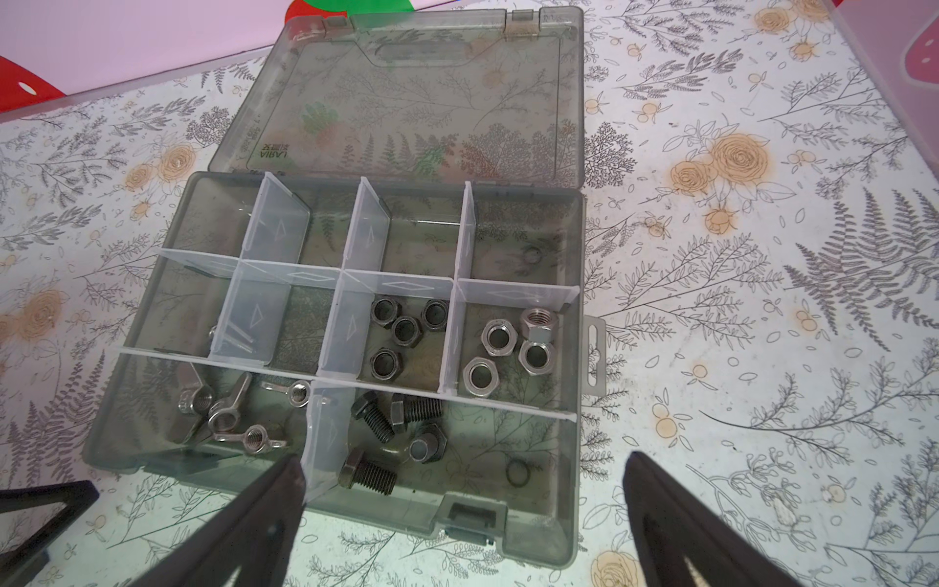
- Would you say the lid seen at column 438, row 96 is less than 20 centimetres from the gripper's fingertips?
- no
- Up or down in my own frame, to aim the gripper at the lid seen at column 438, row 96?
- up
